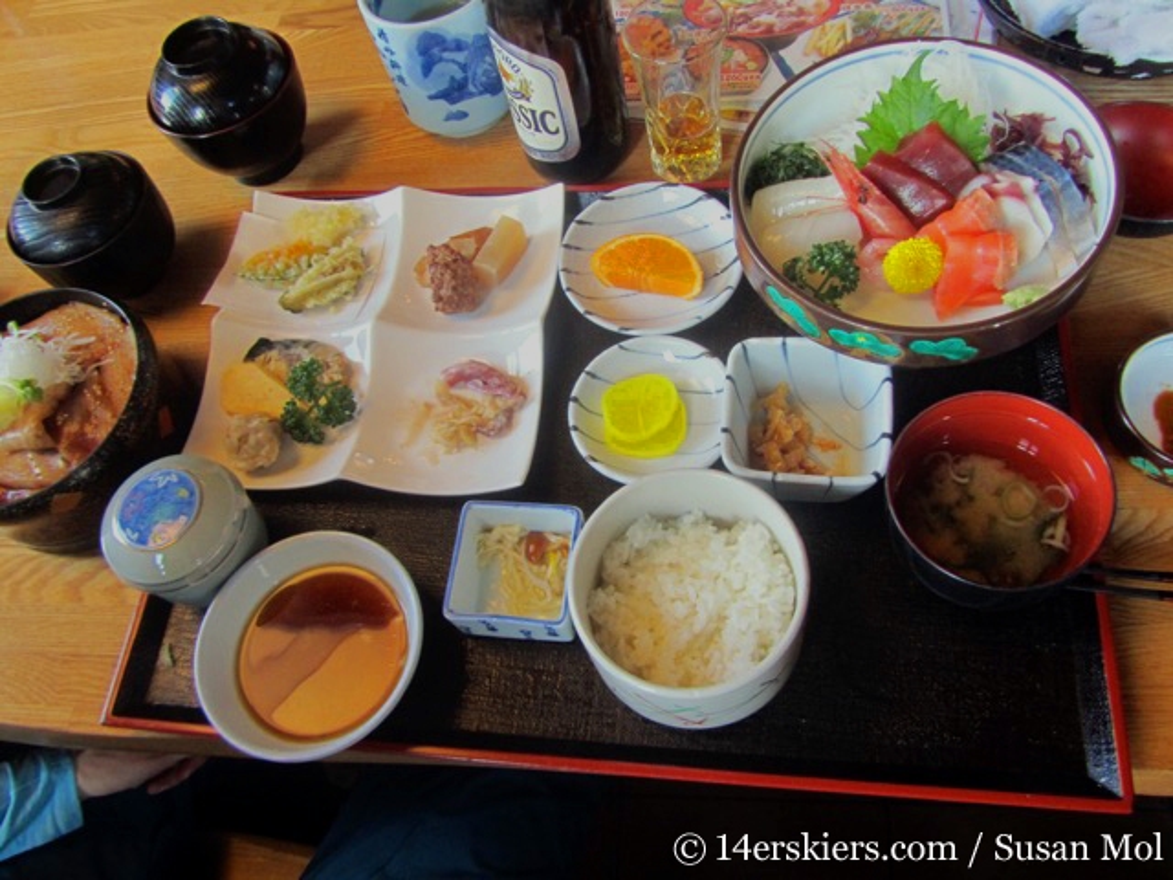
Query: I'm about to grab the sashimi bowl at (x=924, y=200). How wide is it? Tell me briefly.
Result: The breadth of the sashimi bowl at (x=924, y=200) is about 20.3 cm.
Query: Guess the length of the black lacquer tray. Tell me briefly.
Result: Lengthwise, the black lacquer tray comes in at around 47.4 cm.
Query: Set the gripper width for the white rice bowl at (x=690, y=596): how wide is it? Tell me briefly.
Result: The true width of the white rice bowl at (x=690, y=596) is 11.7 cm.
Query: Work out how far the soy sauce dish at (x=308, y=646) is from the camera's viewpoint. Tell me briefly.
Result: In this image, the depth of the soy sauce dish at (x=308, y=646) is roughly 64.1 cm.
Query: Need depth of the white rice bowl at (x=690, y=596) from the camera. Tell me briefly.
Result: The distance between the lens and the white rice bowl at (x=690, y=596) is 61.7 cm.
